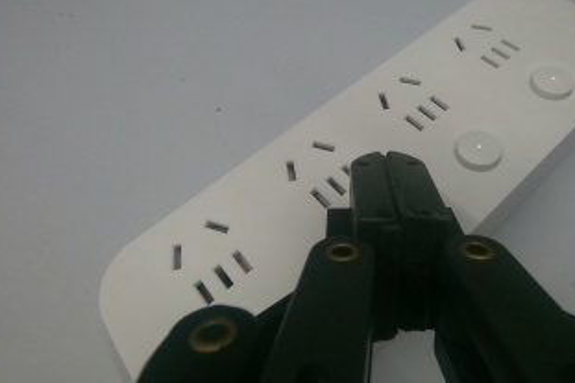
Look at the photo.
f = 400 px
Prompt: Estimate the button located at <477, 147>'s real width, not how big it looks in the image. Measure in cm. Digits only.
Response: 1.5

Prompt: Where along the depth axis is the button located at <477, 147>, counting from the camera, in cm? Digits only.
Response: 12.9

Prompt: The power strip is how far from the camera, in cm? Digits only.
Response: 14.1

